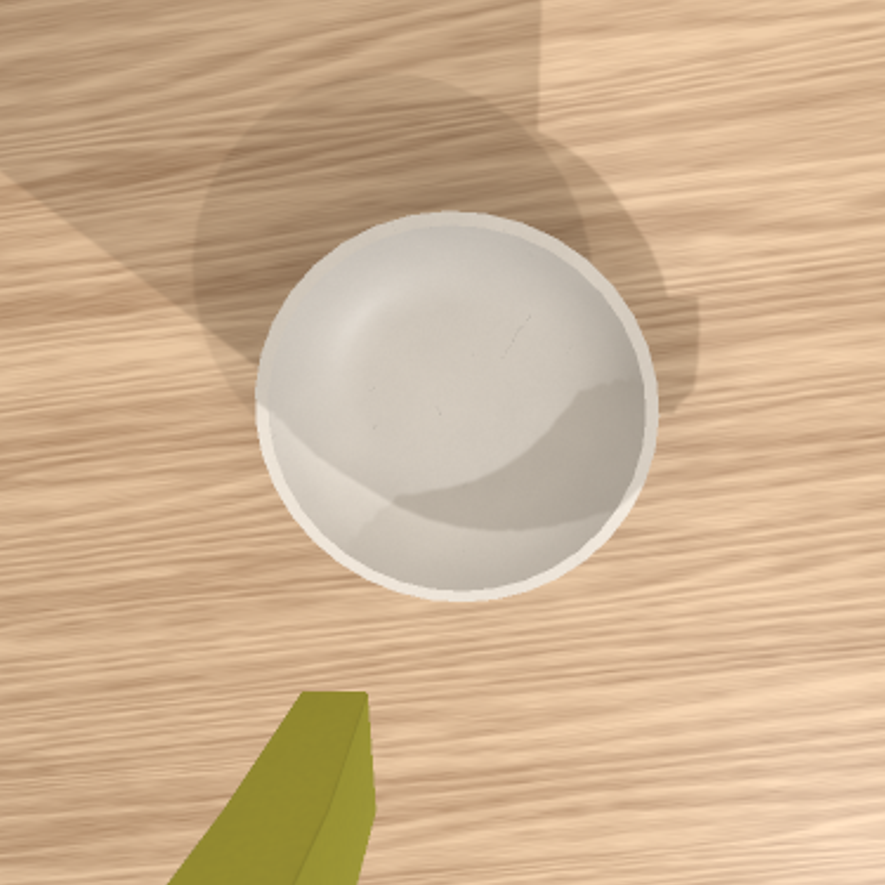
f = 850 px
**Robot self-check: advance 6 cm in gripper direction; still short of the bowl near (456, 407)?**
yes

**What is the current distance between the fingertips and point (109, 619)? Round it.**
19 cm

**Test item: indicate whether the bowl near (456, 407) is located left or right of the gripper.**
left

